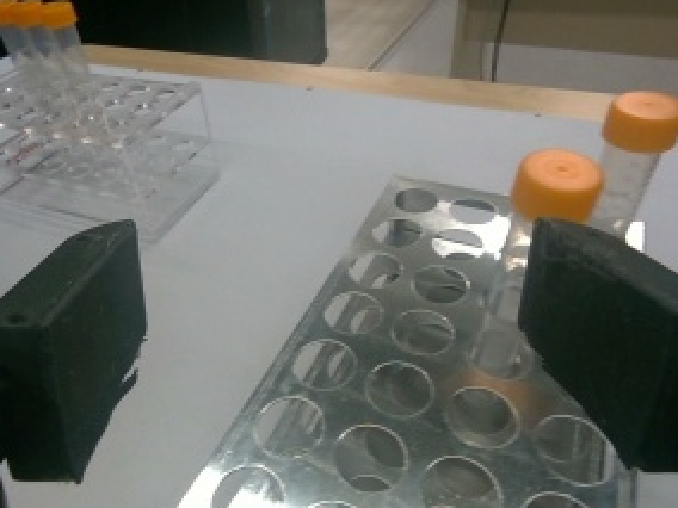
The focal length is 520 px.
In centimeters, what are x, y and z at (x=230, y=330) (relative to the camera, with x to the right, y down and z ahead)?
(-5.7, 4.0, 26.7)

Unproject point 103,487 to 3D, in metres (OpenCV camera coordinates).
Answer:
(-0.096, 0.096, 0.203)

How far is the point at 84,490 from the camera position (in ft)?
0.67

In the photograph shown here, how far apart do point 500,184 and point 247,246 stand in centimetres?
17.5

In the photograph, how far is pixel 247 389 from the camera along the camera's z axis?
0.24m

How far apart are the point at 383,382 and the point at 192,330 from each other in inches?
5.69

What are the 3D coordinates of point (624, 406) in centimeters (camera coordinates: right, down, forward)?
(4.3, 2.3, 8.3)

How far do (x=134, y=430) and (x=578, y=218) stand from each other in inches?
7.67

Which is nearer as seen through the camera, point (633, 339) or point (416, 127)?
point (633, 339)

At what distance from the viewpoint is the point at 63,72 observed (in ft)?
1.12

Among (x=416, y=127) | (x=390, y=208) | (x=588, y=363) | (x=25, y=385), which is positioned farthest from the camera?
(x=416, y=127)

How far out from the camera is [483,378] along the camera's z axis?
0.508 ft

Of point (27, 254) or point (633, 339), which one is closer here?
point (633, 339)

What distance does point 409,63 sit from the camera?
7.624 ft

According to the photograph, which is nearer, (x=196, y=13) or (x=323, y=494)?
(x=323, y=494)

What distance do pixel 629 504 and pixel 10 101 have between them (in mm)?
391

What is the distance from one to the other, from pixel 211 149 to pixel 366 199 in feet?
0.47

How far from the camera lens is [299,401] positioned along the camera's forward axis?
0.490 feet

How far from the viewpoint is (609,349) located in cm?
8.5

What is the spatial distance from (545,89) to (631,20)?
1090 millimetres

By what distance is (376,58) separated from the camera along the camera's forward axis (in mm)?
2387

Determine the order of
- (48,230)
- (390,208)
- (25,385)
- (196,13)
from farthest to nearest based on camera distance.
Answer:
1. (196,13)
2. (48,230)
3. (390,208)
4. (25,385)

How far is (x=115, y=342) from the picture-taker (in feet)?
0.27
